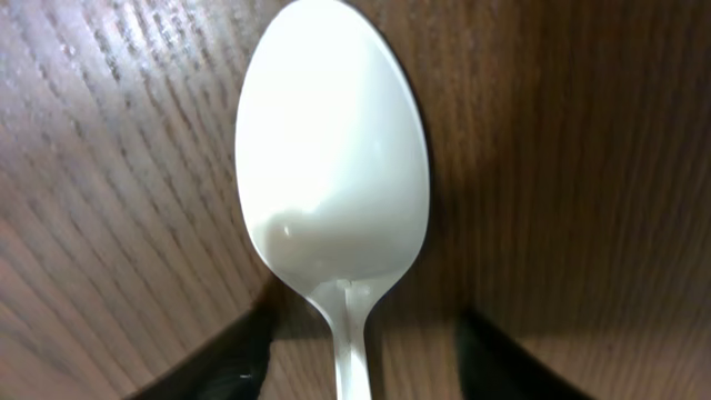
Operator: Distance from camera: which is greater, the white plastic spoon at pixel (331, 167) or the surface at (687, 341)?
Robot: The surface at (687, 341).
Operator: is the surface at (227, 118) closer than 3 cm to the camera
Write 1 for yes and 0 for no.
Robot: 0
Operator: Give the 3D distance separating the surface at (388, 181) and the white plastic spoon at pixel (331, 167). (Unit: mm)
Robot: Approximately 11 mm.
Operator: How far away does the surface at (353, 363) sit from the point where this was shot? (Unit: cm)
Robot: Approximately 9.9 cm.
